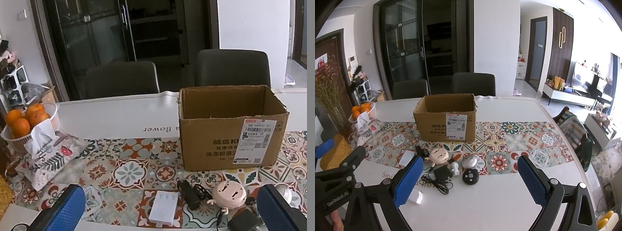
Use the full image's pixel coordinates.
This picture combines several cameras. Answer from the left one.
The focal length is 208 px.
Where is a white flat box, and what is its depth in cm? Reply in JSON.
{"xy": [163, 206], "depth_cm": 41.1}
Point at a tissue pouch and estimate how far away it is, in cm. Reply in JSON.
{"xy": [48, 158], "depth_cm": 50.8}
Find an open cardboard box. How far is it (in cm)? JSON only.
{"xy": [232, 131], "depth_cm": 41.7}
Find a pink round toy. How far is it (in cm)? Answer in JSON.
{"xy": [229, 195], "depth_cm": 39.0}
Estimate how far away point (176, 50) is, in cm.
322.3
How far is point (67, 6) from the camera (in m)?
1.47
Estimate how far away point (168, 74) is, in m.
2.99
